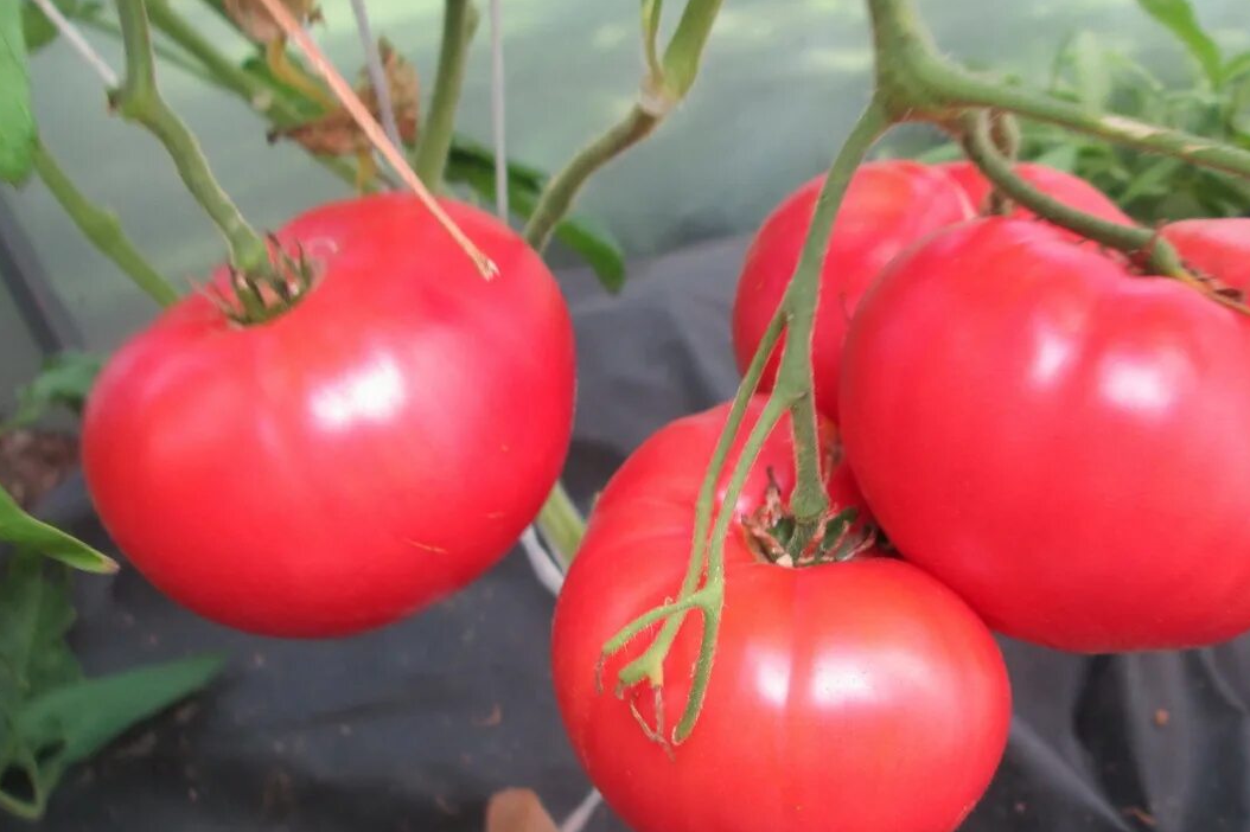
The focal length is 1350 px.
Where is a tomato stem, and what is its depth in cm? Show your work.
Pixel: (1059, 210)
Edges: (958, 133), (1194, 280)
Apparent size = √((1194 − 958)² + (280 − 133)²) = 278 px
Real size ≈ 5.9 cm
Distance = focal length × real size / apparent size = 1350 × 5.9 / 278 = 28.7 cm
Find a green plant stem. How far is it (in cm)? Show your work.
Pixel: (805, 318)
Edges: (789, 511), (874, 101)
Apparent size = √((874 − 789)² + (511 − 101)²) = 419 px
Real size ≈ 8.7 cm
Distance = focal length × real size / apparent size = 1350 × 8.7 / 419 = 28.0 cm
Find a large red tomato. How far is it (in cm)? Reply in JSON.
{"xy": [1134, 426], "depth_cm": 26.0}
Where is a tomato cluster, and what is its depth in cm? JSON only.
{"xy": [930, 486], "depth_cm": 27.6}
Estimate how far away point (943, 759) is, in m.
0.283
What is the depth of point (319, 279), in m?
0.319
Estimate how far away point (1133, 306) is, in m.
0.267
